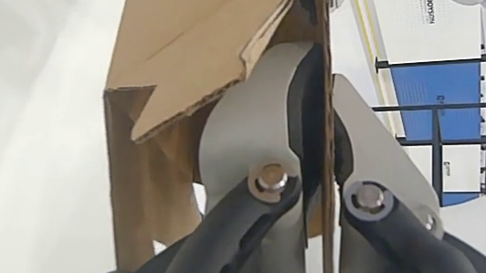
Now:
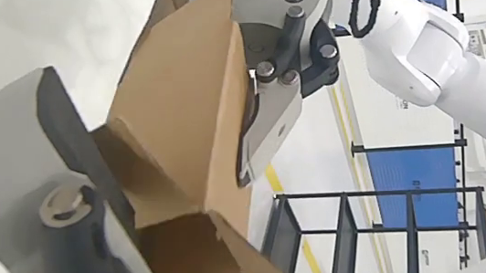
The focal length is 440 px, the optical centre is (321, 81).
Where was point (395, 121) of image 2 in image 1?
[420, 37]
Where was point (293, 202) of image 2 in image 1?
hidden
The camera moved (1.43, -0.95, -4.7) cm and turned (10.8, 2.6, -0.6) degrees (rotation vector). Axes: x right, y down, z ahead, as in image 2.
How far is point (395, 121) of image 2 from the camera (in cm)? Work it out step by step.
Match in image 1: (420, 37)
Lens distortion: small
Without the rotation = (420, 37) rotated by (-10.8, -2.6, 0.6) degrees = (399, 121)
Parallax in x = 399 − 395 = 4 px, too small to triangulate
Depth by eye ≈ 395.2 cm
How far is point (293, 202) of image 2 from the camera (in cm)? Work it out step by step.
Match in image 1: hidden, so can't triangulate
Depth by eye ≈ 257.3 cm
